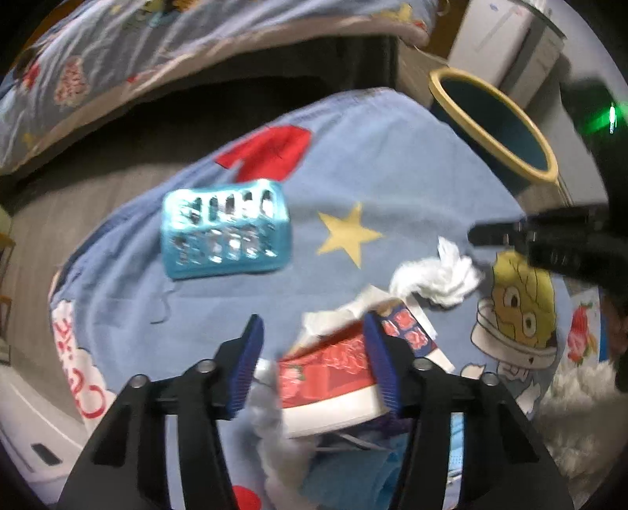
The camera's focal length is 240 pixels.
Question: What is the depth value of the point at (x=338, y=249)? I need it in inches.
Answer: 7.1 inches

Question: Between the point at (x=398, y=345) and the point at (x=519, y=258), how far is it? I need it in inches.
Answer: 8.2 inches

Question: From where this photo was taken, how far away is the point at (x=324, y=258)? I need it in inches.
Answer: 7.0 inches

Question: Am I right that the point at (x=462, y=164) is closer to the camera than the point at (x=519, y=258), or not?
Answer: No

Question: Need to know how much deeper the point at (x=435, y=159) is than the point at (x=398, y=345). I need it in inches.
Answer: 5.0 inches

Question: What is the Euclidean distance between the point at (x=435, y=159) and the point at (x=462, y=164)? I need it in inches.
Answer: 1.5 inches

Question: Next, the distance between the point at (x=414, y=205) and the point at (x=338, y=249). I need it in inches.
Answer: 3.2 inches

